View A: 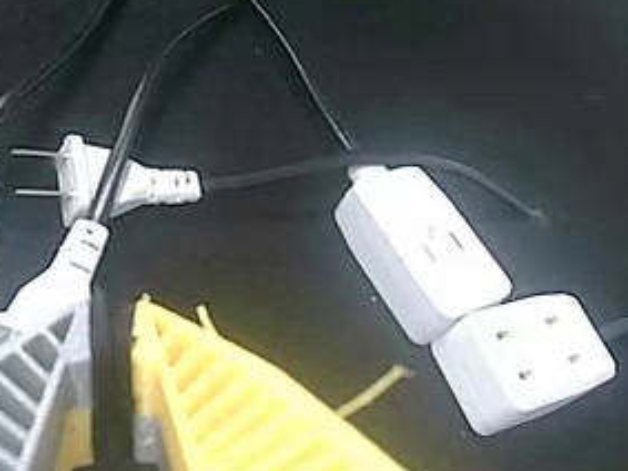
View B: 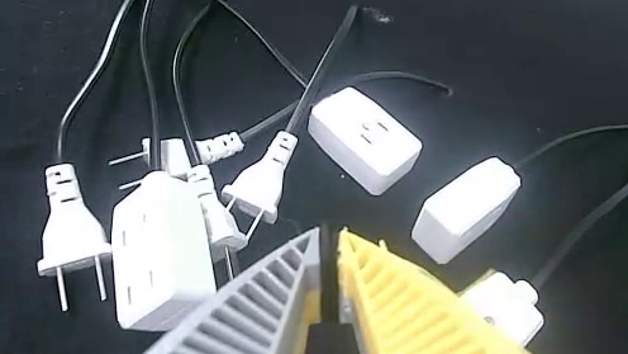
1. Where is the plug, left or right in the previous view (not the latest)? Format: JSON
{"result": "right"}
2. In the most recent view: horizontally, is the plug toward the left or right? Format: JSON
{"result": "left"}
